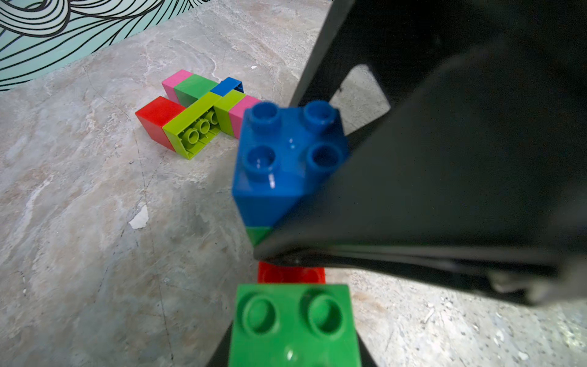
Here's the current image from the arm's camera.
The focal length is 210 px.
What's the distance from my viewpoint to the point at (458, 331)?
Maybe 5.1in.
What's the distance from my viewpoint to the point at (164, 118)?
Maybe 7.9in.
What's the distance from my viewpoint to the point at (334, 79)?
Maybe 2.5in.
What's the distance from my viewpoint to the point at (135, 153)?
Maybe 8.5in.
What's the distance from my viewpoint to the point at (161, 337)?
Maybe 5.1in.
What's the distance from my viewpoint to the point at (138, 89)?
Maybe 11.1in.
